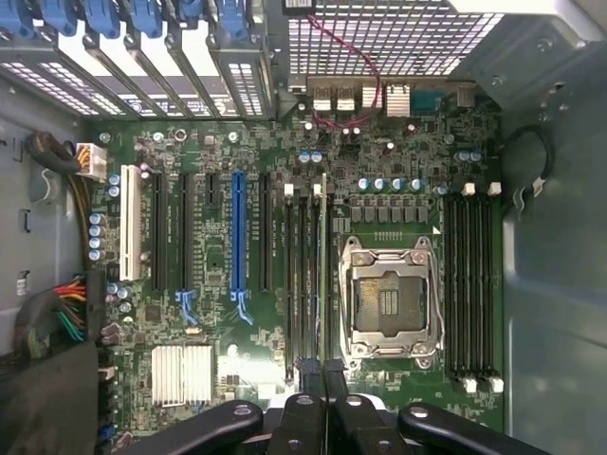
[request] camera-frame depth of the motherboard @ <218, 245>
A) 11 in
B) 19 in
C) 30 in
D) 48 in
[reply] A
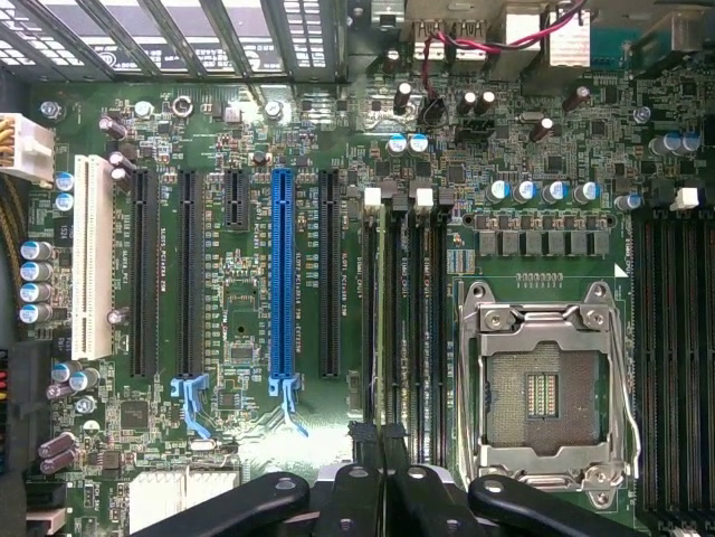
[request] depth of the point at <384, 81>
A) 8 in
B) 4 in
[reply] A
